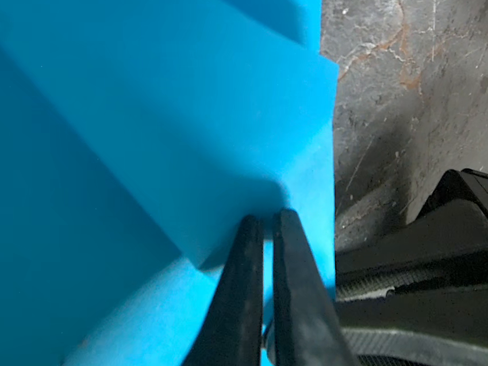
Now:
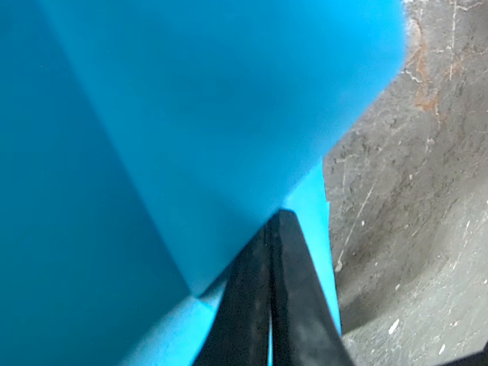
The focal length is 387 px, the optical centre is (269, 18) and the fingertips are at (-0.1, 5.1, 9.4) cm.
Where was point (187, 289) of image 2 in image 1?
[180, 248]
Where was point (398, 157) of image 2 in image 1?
[384, 134]
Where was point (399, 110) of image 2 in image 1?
[384, 87]
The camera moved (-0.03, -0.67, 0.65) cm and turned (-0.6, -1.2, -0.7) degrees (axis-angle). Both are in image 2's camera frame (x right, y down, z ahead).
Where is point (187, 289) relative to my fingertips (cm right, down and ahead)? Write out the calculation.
Match in image 1: (180, 248)
Lens distortion: small
With the camera's turn undone = (180, 248) rotated by (0.6, 1.2, 0.7) degrees = (186, 240)
Disparity in y = 240 − 289 = -49 px
Pixels from centre = 240 − 18 = 222 px
Depth = (focal length × move down − pixels from centre × move ahead) / disparity = (387 × (-0.67) − 222 × 0.65) / (-49) = (-259.29 − 144.3) / (-49) = -403.59 / (-49) = 8.2 cm
Right of the camera ≈ -1.8 cm
Down from the camera ≈ 5.4 cm
From the fingertips = (right, down, depth) − fingertips = (-1.8, 5.4, 8.2) − (-0.1, 5.1, 9.4) = (-1.7, 0.3, -1.2) cm
If I closed now, would that point be between the fingertips? yes
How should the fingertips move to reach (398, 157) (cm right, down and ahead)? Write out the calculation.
Match in image 1: (384, 134)
Lens distortion: small
With the camera's turn undone = (384, 134) rotated by (0.6, 1.2, 0.7) degrees = (391, 132)
Disparity in y = 132 − 157 = -25 px
Pixels from centre = 132 − 18 = 114 px
Depth = (focal length × move down − pixels from centre × move ahead) / disparity = (387 × (-0.67) − 114 × 0.65) / (-25) = (-259.29 − 74.1) / (-25) = -333.39 / (-25) = 13.3 cm
Right of the camera ≈ 4.5 cm
Down from the camera ≈ 4.5 cm
From the fingertips = (right, down, depth) − fingertips = (4.5, 4.5, 13.3) − (-0.1, 5.1, 9.4) = (4.6, -0.6, 3.9) cm
If I closed now, would that point be between the fingertips? no
